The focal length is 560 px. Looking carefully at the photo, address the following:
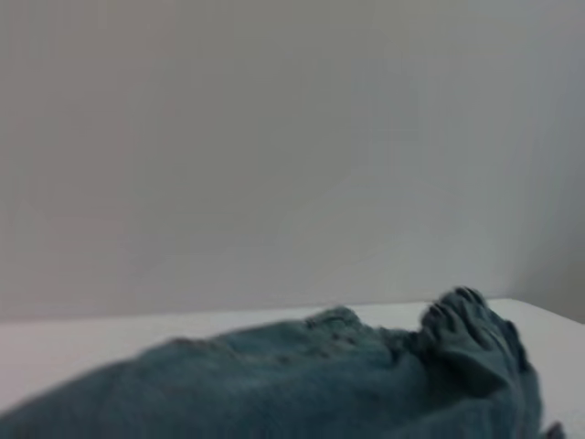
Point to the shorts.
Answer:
(301, 389)

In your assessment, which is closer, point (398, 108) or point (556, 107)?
point (398, 108)

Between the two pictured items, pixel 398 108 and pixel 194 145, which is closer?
pixel 194 145

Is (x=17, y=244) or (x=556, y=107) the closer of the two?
(x=17, y=244)

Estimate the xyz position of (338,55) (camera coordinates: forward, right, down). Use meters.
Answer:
(0.475, 0.043, -0.142)

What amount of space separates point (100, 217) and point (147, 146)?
0.06 metres

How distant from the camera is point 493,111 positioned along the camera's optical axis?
1.992 feet

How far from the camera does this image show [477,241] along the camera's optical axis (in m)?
0.65

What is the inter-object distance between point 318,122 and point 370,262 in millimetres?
163

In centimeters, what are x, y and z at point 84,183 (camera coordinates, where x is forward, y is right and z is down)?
(38.3, -13.9, -2.7)

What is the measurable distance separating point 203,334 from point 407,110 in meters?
0.29

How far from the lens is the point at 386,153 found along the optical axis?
53.6 centimetres

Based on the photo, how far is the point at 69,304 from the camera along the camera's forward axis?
15.70 inches

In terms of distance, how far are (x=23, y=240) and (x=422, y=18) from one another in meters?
0.39

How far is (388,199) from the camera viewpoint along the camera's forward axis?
0.55 m

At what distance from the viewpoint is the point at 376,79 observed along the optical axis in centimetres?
50.5

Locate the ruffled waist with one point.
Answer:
(471,320)

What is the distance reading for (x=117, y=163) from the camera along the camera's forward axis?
1.285 ft

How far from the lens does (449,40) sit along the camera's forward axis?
1.786 ft
